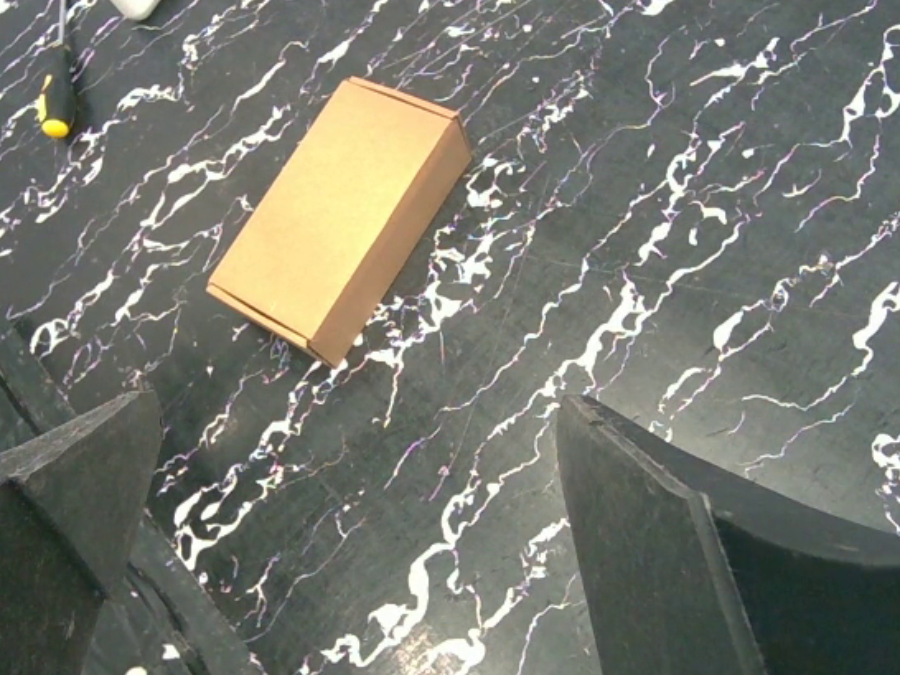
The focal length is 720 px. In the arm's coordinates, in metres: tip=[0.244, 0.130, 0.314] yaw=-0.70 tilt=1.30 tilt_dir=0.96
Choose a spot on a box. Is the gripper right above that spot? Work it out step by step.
Box: at (314, 259)
Where the gripper would land: (518, 556)
Offset right in the picture ≈ -0.110 m
Offset up in the picture ≈ 0.180 m
Picture right, in the arm's axes = (cos(yaw), sin(yaw)) = (cos(-0.70), sin(-0.70)) = (0.765, -0.644)
Picture up, in the arm's axes = (-sin(yaw), cos(yaw)) = (0.644, 0.765)
Move = offset right × picture right + offset up × picture up = -0.110 × (0.765, -0.644) + 0.180 × (0.644, 0.765) = (0.032, 0.209) m
Goal = tip + move = (0.244, 0.130) + (0.032, 0.209) = (0.276, 0.339) m
Length of the move = √(0.032² + 0.209²) = 0.211 m
Lined up (within 0.02 m)? 0.211 ≥ 0.02, so no
